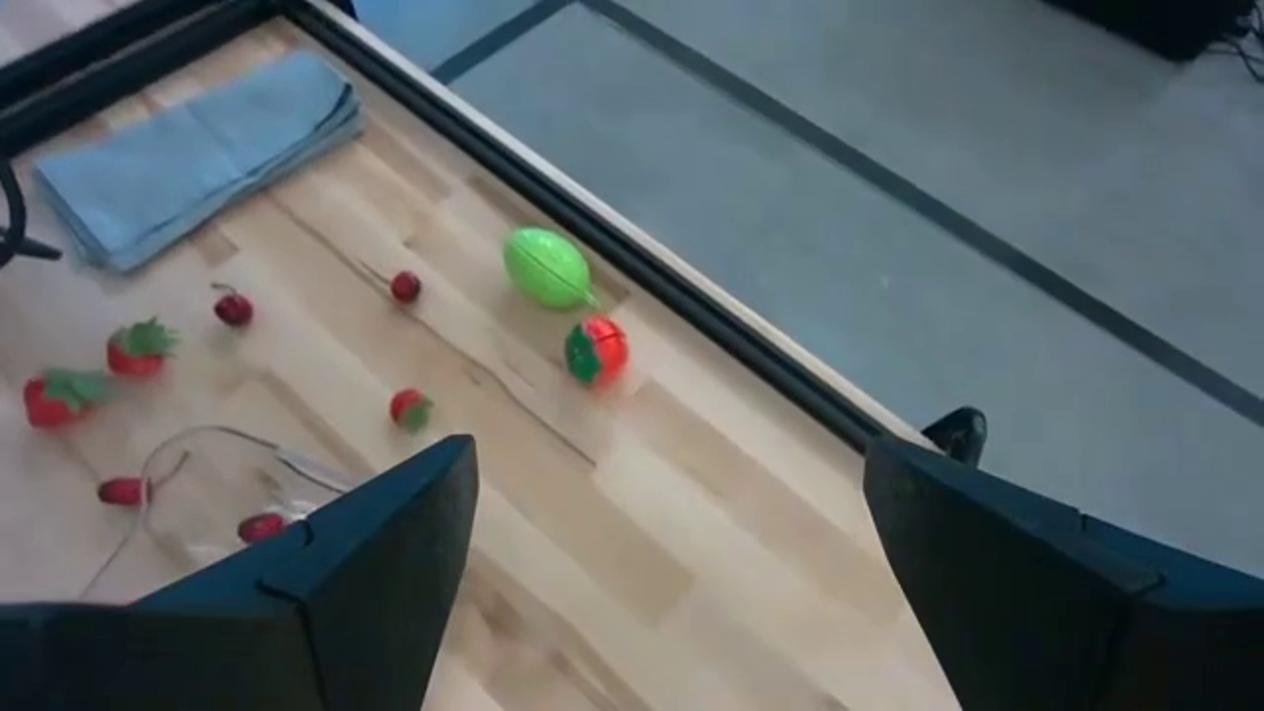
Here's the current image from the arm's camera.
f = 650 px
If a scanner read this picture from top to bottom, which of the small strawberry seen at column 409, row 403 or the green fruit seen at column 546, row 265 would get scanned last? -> The small strawberry.
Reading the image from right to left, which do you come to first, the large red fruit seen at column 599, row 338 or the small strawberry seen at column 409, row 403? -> The large red fruit.
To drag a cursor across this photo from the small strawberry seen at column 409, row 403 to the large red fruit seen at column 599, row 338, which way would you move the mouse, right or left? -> Right.
